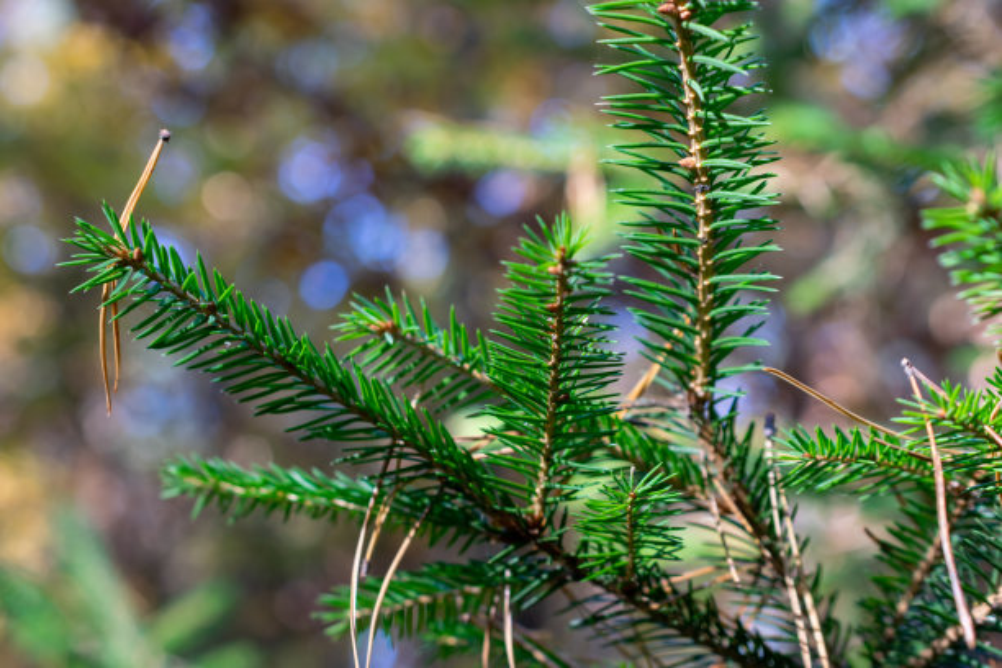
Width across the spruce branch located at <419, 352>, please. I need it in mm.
21
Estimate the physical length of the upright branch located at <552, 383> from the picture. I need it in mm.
59
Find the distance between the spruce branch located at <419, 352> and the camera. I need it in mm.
227
